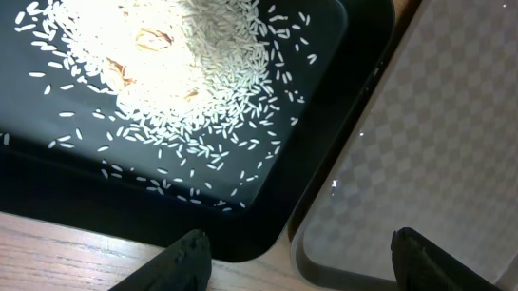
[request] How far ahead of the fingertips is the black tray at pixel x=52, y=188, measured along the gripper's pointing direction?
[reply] Close to 6.9 centimeters.
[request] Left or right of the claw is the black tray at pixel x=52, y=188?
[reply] Left!
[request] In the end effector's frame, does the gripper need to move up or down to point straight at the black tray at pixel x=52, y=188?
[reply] Move the gripper down.
